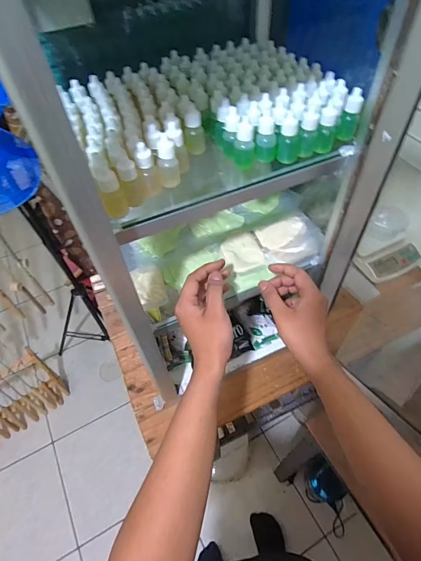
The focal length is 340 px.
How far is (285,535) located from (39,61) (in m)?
1.499

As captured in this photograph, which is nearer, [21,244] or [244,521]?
[244,521]

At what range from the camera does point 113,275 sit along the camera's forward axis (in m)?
0.347

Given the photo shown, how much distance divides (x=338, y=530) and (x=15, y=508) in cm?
120.3

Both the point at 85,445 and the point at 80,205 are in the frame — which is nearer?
the point at 80,205

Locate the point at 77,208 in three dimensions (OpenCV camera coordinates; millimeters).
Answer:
(-110, -59, 276)

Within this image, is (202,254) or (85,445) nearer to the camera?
(202,254)

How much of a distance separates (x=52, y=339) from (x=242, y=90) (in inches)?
61.57

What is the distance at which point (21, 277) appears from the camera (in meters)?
1.115

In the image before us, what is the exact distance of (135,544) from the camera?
0.332 meters

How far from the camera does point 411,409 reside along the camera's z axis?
32.29 inches

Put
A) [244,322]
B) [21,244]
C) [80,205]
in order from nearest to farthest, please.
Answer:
[80,205] → [244,322] → [21,244]

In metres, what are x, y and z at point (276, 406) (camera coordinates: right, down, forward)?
(0.219, 0.421, 1.121)

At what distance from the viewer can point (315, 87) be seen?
15.47 inches

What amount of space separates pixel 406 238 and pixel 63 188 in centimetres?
84.1

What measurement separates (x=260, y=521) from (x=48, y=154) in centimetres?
136.2

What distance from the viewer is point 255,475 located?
1.308 meters

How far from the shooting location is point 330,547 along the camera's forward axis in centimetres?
117.4

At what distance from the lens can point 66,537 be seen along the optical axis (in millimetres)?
1233

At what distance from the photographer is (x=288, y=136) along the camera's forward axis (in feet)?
1.237

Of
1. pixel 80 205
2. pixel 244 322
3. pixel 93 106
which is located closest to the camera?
pixel 80 205

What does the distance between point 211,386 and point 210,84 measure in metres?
0.374

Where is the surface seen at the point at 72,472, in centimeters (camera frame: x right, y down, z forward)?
(-56.1, 77.8, 136.2)
